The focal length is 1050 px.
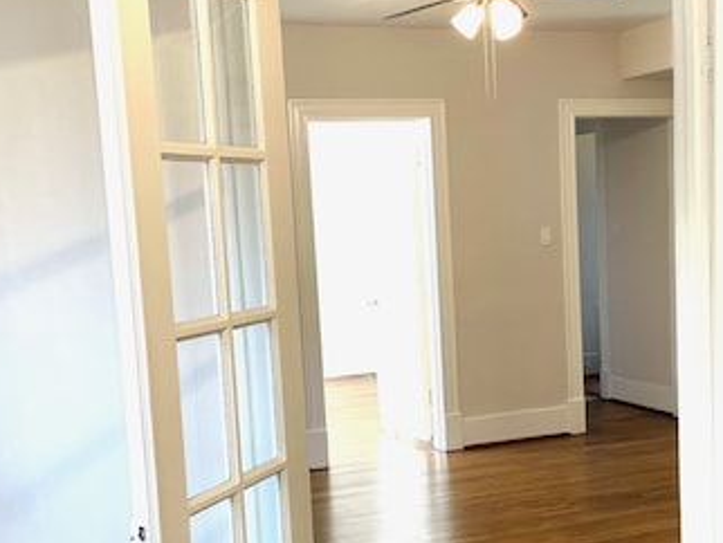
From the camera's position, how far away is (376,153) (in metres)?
9.24

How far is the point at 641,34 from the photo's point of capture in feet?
22.0

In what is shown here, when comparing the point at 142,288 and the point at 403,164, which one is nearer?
the point at 142,288

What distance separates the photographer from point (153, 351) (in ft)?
6.29

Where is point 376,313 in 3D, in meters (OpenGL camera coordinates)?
(0.14, -0.41, -10.20)

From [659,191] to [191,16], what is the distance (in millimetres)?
5841

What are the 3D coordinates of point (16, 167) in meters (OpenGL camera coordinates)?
(-0.74, 0.22, -2.30)

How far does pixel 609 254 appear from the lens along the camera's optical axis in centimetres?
811

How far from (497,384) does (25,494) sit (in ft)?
15.5

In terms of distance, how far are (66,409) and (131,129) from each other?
29.5 inches

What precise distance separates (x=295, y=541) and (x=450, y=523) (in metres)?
2.82

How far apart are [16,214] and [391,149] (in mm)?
5037

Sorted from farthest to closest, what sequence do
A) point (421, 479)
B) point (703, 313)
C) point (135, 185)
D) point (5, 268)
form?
point (421, 479) > point (703, 313) > point (5, 268) > point (135, 185)

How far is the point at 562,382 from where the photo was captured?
6.90 meters

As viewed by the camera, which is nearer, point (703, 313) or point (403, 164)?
point (703, 313)

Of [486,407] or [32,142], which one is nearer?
[32,142]

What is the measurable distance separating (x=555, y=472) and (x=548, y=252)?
5.13 feet

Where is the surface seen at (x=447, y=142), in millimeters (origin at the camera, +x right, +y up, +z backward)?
(536, 788, -6552)

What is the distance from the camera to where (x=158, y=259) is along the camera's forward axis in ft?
6.39

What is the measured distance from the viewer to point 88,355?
2.35 m

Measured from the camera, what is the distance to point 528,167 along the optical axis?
6.74 m

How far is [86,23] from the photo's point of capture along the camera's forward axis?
235cm

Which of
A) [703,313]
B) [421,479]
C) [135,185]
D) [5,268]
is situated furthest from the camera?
[421,479]
